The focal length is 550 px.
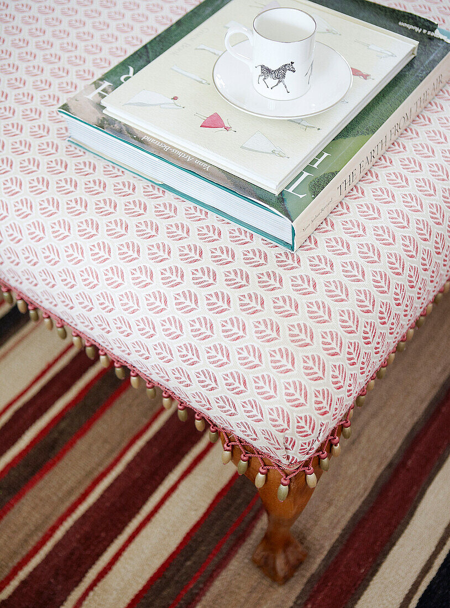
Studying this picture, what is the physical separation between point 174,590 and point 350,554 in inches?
8.7

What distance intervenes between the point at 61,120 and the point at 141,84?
0.33ft

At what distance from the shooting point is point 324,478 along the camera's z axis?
75 cm

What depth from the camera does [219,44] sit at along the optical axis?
0.60m

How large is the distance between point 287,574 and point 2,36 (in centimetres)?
74

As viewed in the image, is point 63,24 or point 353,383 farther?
point 63,24

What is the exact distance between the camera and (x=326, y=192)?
48 centimetres

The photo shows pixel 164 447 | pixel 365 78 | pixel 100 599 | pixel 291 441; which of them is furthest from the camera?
pixel 164 447

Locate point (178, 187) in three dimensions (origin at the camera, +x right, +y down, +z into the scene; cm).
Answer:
(-4, -11, 52)

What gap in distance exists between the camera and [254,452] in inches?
19.4

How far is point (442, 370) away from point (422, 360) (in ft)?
0.11

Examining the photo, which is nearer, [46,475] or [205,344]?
[205,344]

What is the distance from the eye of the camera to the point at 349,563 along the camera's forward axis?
685 mm

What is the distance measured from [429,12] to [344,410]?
1.68 feet

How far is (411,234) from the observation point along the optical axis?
1.63 ft

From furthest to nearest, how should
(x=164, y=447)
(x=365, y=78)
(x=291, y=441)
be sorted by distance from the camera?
(x=164, y=447)
(x=365, y=78)
(x=291, y=441)

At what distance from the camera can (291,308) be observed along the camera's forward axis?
0.45 meters

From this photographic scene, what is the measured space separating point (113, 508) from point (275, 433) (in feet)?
1.30

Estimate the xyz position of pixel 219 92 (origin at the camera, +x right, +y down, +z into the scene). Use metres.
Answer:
(-0.01, -0.21, 0.54)

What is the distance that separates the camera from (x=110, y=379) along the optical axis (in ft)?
2.81

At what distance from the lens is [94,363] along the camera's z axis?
0.87m

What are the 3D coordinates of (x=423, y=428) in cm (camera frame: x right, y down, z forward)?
(29, 18, 80)

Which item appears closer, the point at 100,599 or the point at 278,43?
the point at 278,43
